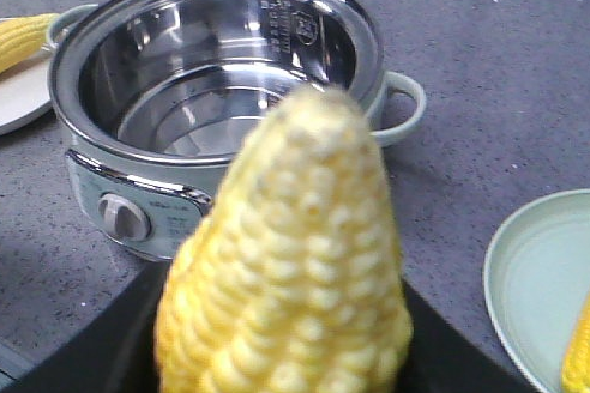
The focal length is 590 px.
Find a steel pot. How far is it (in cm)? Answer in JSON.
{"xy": [166, 71], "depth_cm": 53.0}
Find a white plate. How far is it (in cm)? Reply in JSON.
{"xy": [547, 254], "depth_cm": 44.8}
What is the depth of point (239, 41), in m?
0.535
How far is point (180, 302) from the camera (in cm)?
8.8
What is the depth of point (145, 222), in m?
0.397
